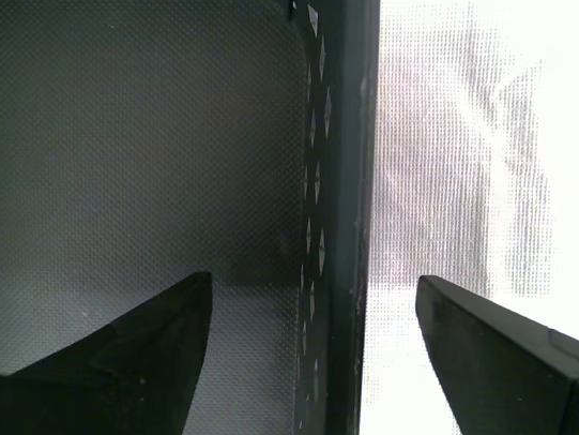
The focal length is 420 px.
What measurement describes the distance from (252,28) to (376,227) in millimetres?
63

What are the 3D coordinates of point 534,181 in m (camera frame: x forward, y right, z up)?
(0.114, 0.067, 0.010)

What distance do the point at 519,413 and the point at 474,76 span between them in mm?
83

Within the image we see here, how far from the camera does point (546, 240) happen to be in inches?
4.54

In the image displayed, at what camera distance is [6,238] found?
0.378 ft

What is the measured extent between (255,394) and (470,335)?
0.210 feet

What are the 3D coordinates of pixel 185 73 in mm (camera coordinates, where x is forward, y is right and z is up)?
(111, -28, 39)

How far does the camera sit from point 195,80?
111mm

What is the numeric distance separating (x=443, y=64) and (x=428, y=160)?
0.026 metres

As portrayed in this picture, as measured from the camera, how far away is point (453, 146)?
113 millimetres

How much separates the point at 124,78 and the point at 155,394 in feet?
0.270

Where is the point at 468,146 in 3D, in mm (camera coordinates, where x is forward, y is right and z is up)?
(113, 48, 19)

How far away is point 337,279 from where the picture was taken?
6.1 centimetres

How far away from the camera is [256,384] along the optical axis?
0.118m

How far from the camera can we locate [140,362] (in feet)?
0.210

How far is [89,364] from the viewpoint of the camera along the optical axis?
0.194ft

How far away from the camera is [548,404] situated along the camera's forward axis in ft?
0.205
